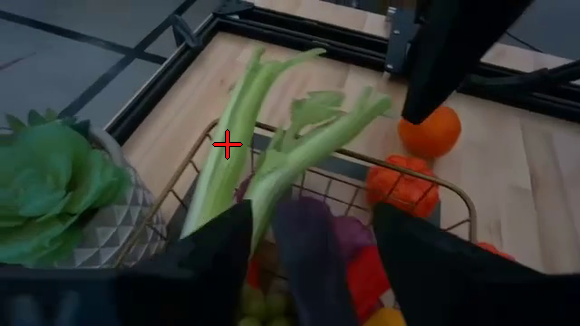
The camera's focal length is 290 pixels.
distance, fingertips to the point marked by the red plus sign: 12.4 cm
